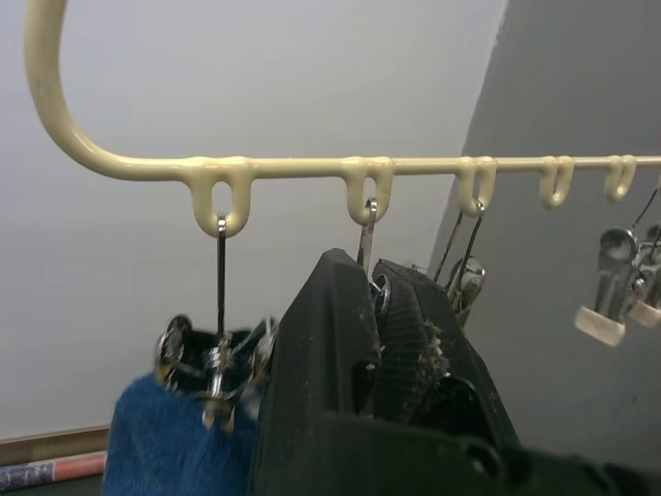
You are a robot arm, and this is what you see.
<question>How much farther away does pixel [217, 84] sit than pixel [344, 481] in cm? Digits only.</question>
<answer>54.7</answer>
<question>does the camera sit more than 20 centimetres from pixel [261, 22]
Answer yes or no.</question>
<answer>Yes.</answer>
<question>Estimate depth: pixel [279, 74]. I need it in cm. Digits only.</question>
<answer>62.2</answer>
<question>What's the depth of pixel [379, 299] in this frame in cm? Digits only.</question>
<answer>8.8</answer>
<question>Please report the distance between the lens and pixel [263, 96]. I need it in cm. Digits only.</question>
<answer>62.7</answer>
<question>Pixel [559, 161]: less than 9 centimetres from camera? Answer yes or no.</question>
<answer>No.</answer>
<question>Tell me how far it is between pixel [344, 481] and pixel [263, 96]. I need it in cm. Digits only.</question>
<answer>64.5</answer>
